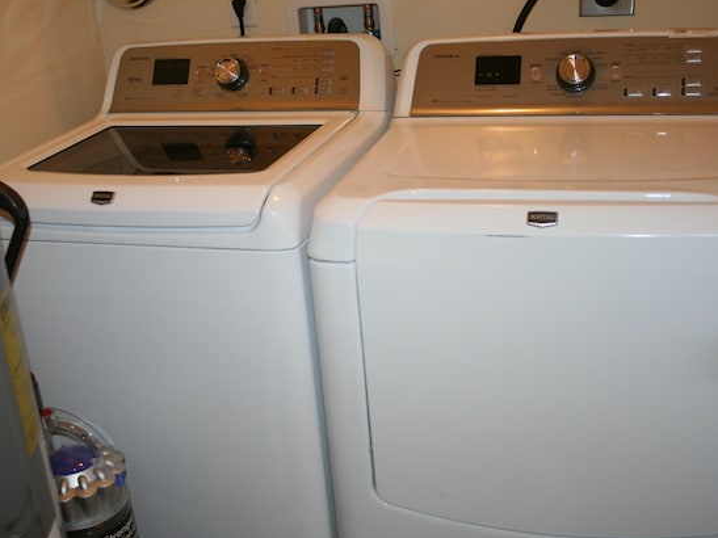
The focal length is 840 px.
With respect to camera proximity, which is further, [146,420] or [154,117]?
[154,117]

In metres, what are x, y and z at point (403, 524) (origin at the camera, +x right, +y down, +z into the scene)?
(0.07, 0.42, 1.38)

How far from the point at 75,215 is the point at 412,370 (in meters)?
0.58

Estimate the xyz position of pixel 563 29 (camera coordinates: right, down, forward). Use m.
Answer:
(0.46, -0.53, 1.88)

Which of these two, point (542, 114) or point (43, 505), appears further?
point (542, 114)

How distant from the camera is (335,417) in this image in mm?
1322

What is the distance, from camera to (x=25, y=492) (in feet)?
3.17

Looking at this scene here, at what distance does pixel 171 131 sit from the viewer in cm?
166

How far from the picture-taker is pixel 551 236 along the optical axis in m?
1.10

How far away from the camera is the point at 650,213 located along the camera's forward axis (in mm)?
1092

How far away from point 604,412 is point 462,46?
31.4 inches

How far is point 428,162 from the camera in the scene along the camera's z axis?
53.0 inches

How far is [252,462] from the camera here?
141 centimetres

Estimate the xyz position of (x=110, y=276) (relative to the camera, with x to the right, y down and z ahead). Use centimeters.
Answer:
(-40, 1, 133)

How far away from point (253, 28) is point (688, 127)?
3.53 ft

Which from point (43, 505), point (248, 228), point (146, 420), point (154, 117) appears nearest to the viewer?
point (43, 505)

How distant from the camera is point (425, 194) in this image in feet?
3.91

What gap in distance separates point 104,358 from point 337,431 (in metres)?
0.42

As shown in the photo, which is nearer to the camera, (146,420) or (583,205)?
(583,205)

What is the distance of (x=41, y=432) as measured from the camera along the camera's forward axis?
106 cm

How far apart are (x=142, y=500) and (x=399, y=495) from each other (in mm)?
509

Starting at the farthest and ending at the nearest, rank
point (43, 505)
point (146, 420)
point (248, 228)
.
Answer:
1. point (146, 420)
2. point (248, 228)
3. point (43, 505)

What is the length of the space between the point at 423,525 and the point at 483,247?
505 millimetres
